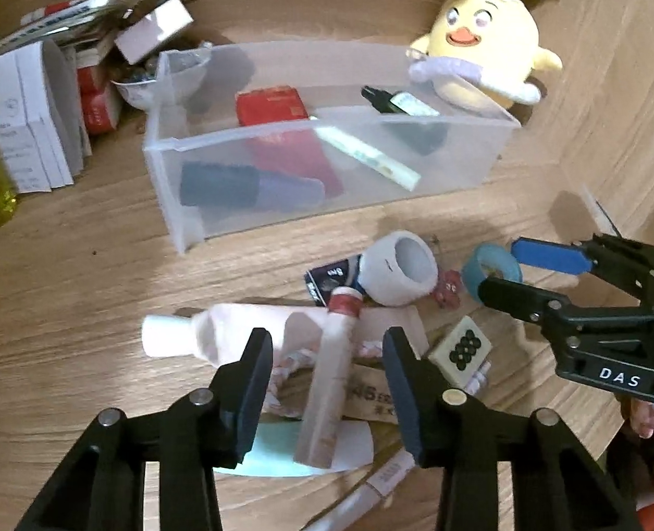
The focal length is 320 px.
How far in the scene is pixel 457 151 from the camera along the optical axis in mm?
207

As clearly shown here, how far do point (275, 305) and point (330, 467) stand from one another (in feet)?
0.265

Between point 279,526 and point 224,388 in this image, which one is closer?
point 224,388

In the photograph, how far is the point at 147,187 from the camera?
0.212 metres

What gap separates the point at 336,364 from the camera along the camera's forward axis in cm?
12.9

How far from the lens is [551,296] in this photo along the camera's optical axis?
0.434 feet

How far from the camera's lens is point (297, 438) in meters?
0.111

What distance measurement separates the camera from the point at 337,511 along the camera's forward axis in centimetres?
10.5

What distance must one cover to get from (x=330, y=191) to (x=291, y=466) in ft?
0.509

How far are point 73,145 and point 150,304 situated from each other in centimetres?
17.2

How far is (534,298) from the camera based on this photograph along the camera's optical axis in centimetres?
13.9

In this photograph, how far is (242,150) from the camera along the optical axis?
0.471 ft

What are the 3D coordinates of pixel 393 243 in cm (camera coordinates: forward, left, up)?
(16.2, -3.4, 1.1)

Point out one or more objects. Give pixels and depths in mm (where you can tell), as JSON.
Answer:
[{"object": "pen", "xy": [355, 503], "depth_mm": 108}, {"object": "white squeeze tube", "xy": [204, 336], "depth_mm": 139}, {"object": "red cap", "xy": [345, 301], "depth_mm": 148}, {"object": "mahjong tile", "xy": [463, 350], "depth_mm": 149}, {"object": "white ring-shaped roll", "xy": [399, 273]}]

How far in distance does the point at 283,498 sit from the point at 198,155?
0.161 meters

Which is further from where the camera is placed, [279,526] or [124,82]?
[124,82]

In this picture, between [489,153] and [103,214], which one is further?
[489,153]

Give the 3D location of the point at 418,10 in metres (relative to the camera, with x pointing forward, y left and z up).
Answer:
(0.329, -0.127, 0.355)
